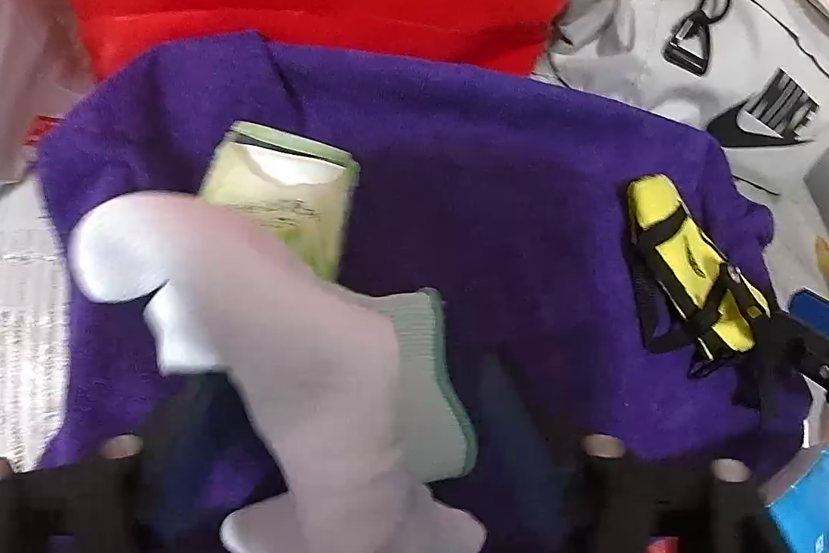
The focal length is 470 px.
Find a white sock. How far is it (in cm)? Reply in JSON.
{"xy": [294, 376], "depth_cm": 9.0}
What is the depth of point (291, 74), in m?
0.190
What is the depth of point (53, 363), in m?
0.143
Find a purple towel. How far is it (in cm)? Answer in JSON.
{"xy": [521, 195], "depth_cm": 21.5}
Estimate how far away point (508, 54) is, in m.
0.208
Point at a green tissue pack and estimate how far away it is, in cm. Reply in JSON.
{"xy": [287, 195], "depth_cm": 15.7}
